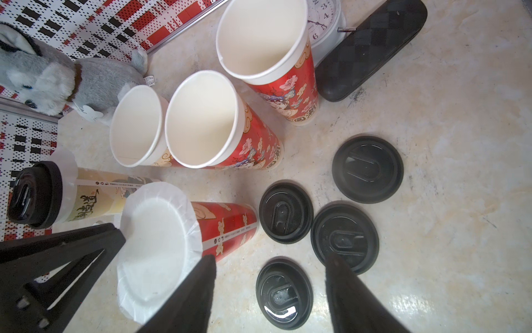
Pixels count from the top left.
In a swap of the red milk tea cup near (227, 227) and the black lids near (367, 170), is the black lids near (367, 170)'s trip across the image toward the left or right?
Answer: Left
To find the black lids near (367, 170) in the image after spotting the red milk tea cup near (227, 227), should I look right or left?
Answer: Right
